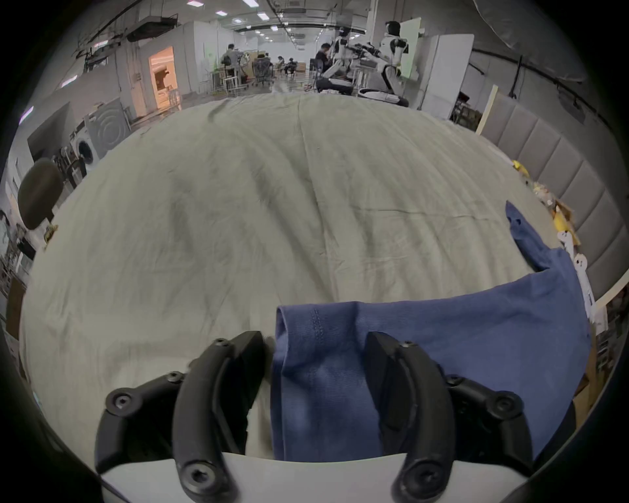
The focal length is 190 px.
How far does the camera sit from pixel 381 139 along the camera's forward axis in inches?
11.05

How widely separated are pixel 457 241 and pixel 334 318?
14.9 cm

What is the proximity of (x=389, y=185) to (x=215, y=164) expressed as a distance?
8.54 inches

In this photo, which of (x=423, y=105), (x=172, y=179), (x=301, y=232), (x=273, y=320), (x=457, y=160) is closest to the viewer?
(x=273, y=320)

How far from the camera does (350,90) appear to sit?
8.273 ft

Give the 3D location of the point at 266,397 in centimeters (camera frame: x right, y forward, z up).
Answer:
(-3.4, 10.2, -10.2)

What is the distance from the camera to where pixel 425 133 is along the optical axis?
0.37m

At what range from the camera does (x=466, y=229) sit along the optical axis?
168mm

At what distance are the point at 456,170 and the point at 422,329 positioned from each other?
0.31 meters

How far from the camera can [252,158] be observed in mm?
210

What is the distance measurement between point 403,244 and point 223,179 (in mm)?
196

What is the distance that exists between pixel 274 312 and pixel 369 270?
7.2 cm

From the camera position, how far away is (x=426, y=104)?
2085mm

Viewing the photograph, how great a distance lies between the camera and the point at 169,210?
156 millimetres

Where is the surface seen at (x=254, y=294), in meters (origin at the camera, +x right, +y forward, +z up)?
(-0.039, 0.115, -0.028)

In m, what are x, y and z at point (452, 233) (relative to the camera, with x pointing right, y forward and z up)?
(0.145, 0.162, 0.020)

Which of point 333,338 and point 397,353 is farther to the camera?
point 333,338

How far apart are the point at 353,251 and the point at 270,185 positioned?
107 mm

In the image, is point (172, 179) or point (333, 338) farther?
point (172, 179)

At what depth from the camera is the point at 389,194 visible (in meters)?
0.18

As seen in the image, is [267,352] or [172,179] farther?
[172,179]

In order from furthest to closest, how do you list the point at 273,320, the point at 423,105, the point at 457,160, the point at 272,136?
the point at 423,105, the point at 457,160, the point at 272,136, the point at 273,320

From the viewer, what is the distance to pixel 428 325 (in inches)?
4.96
